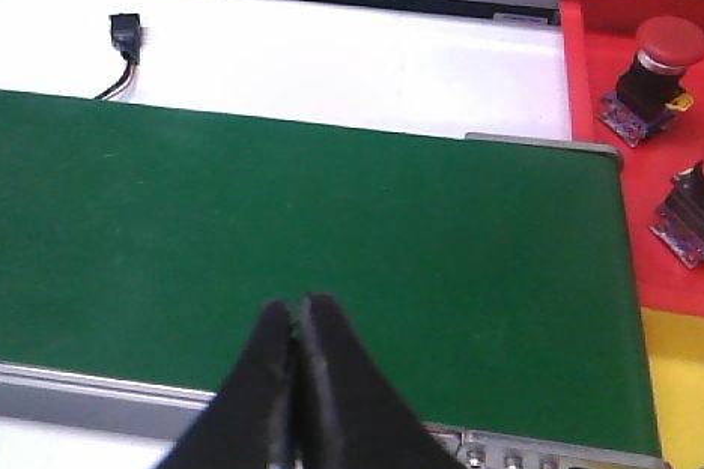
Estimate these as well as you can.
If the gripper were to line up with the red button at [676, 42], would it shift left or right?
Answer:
Hmm, right.
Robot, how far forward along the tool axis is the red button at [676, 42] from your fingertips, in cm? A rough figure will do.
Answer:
About 31 cm.
